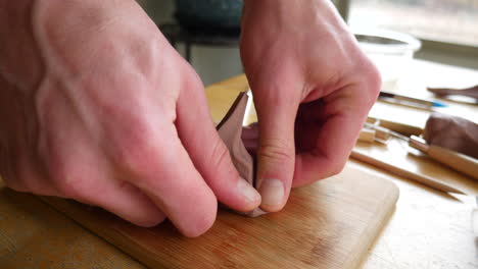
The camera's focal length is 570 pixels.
Operator: How far away from the viewer does the piece of clay @ (237, 145) sit (mm)? Roughly is fine.
Robot: Its depth is about 365 millimetres.
Operator: Before I do anything, I need to know how wide the sculpting tool @ (410, 101) is. (Unit: mm) Roughly is fine.
Robot: Just about 8 millimetres.
